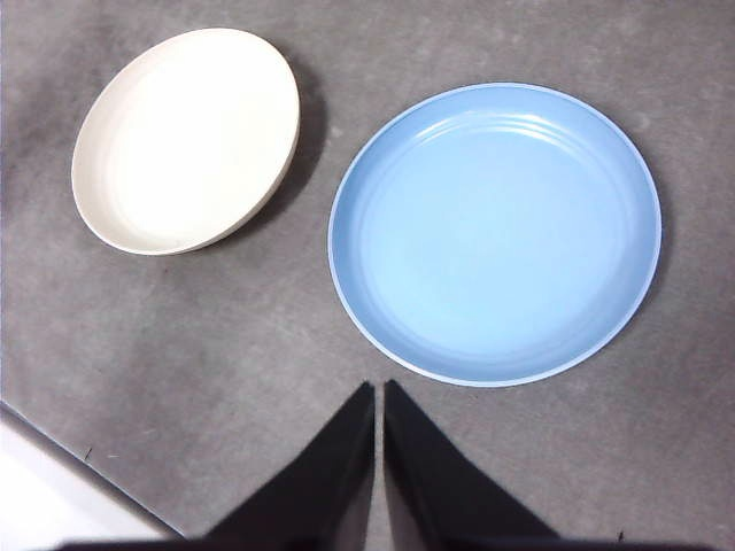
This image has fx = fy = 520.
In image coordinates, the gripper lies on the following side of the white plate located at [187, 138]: right.
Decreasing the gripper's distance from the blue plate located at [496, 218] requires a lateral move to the right.
